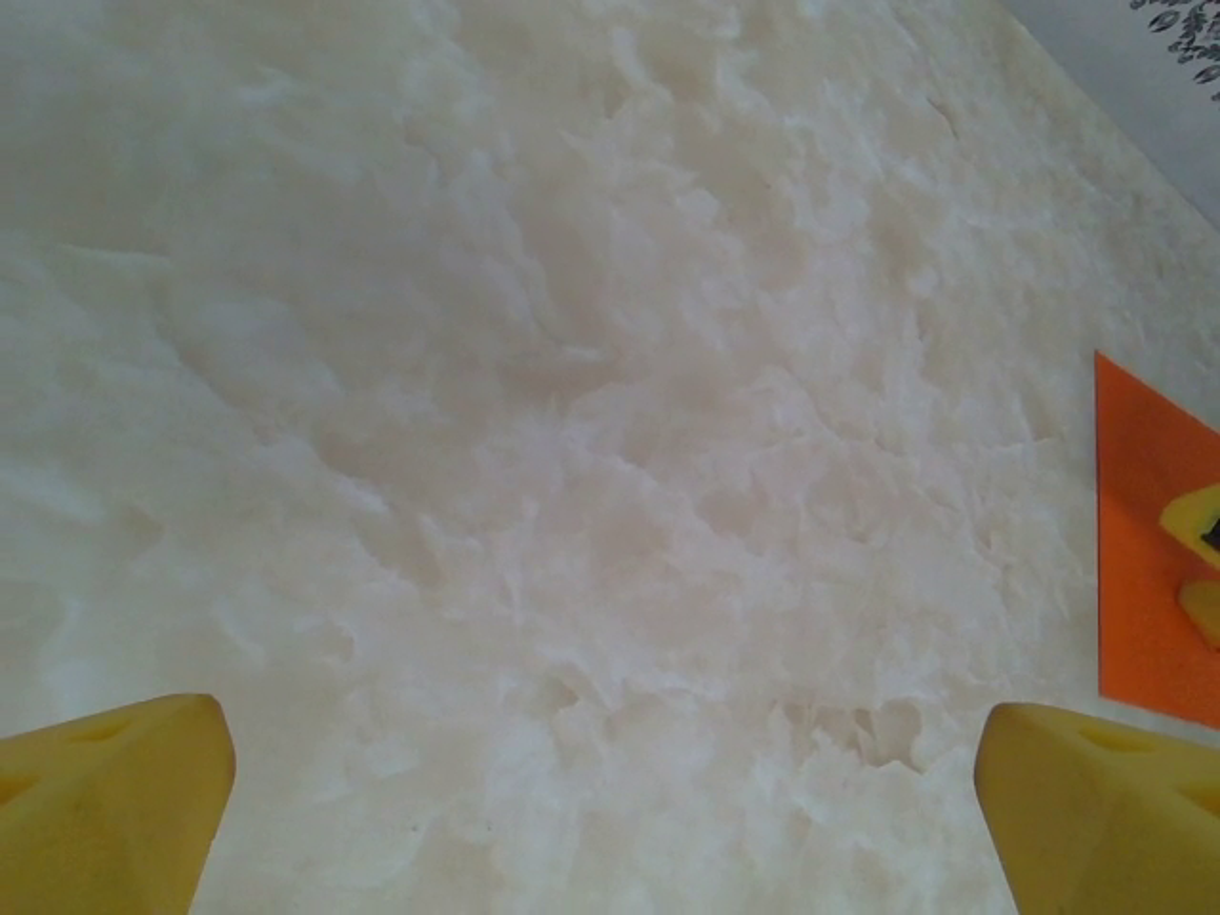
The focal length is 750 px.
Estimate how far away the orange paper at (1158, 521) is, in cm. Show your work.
Actual size ≈ 19.1 cm
Edge pixels: (1158, 395), (1158, 710)
Apparent size = 710 - 395 = 315 px
Depth = focal length * actual size / apparent size = 750 * 19.1 / 315 = 45.5 cm
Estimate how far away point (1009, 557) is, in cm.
35.4
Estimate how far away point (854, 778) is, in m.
0.280
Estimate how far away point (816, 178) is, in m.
0.326
